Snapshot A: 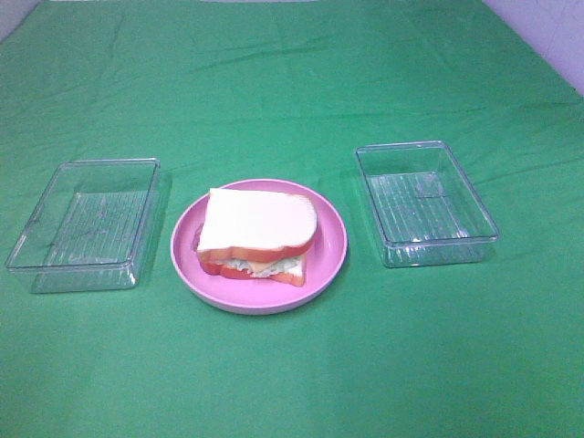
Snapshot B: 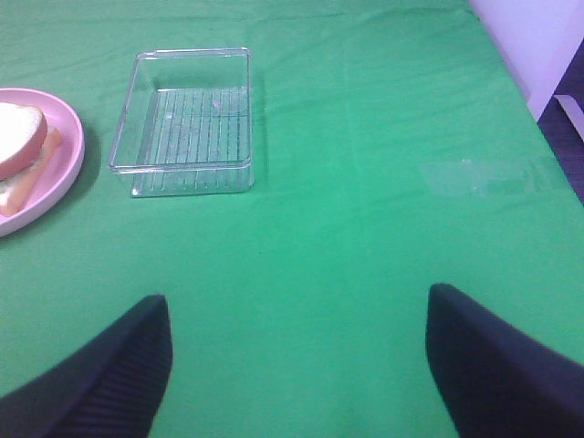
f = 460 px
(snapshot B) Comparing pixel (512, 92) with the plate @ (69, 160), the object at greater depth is pixel (512, 92).
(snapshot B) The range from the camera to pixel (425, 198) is 456 millimeters.
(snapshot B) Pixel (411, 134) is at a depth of 515 millimeters.
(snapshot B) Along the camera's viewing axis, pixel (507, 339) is 89 millimeters out.
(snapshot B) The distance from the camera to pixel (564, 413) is 65 millimeters.
